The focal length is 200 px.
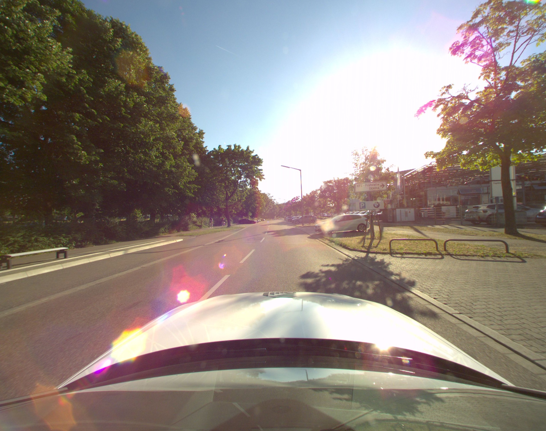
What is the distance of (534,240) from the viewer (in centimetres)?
815

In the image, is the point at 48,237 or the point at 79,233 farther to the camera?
the point at 79,233

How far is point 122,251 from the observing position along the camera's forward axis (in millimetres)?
10218

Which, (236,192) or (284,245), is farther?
(236,192)

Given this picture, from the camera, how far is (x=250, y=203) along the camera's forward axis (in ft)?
180

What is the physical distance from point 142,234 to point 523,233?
2525cm

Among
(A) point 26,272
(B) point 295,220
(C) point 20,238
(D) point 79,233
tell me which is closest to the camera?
(A) point 26,272

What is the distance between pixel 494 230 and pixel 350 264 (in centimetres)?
1172

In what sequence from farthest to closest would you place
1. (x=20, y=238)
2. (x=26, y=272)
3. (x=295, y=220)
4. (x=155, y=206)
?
(x=295, y=220) → (x=155, y=206) → (x=20, y=238) → (x=26, y=272)

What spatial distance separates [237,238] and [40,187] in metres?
13.3

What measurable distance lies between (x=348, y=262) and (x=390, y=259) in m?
1.42

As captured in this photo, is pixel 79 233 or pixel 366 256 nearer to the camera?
pixel 366 256

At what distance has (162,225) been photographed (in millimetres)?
21820

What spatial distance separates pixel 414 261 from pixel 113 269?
398 inches

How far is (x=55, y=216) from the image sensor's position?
12309 mm

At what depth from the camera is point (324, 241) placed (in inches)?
477

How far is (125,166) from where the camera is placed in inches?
545

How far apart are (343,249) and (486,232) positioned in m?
8.68

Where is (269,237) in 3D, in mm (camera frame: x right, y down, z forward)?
(-565, 1811, 16477)

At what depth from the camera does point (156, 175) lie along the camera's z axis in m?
16.2

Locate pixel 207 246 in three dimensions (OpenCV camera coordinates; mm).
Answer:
(-4447, 2019, 13059)

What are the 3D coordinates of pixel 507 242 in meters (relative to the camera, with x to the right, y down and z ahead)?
(8.86, 1.09, 7.85)

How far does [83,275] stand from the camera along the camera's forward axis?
642 cm
